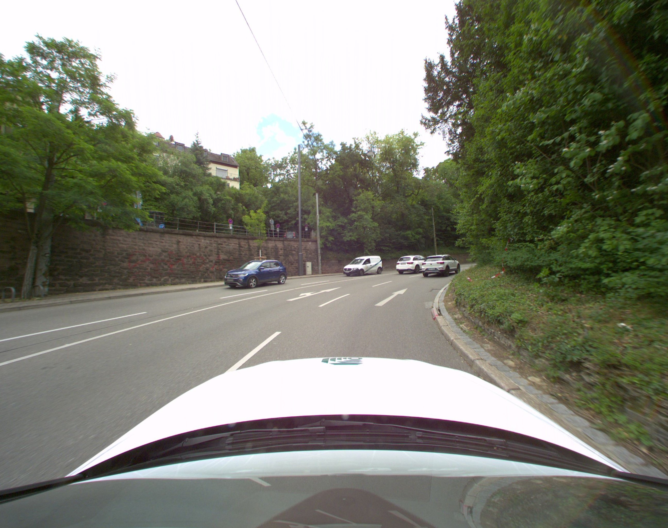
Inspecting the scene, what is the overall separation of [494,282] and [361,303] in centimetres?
420

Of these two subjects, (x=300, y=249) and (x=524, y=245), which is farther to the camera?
(x=300, y=249)

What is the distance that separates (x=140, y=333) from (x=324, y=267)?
2434 cm

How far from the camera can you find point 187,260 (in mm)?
17540

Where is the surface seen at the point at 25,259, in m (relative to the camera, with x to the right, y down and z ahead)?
(-13.49, -0.13, 10.77)

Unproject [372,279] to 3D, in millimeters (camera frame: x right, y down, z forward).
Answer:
(2483, 1233, 18289)

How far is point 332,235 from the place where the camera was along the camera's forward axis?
32.0 meters

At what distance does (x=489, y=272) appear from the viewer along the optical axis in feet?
26.9

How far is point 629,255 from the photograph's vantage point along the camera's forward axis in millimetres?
2987

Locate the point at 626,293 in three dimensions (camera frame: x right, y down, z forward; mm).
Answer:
(3285, 351, 2858)

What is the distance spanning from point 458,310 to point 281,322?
187 inches

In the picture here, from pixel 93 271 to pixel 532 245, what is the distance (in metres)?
18.4

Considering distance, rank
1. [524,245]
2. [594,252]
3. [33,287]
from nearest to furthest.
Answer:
[594,252], [524,245], [33,287]

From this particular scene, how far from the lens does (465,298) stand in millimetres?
6273

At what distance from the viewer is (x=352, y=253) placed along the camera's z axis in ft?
109

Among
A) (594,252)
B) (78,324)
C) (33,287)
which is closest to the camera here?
(594,252)

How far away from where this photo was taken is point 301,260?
25.8 meters

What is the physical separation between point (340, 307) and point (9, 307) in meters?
10.3

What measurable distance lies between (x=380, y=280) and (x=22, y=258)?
1785 cm

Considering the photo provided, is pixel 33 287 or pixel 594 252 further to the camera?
pixel 33 287

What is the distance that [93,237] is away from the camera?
13119mm

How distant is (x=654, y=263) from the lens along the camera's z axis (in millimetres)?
2813
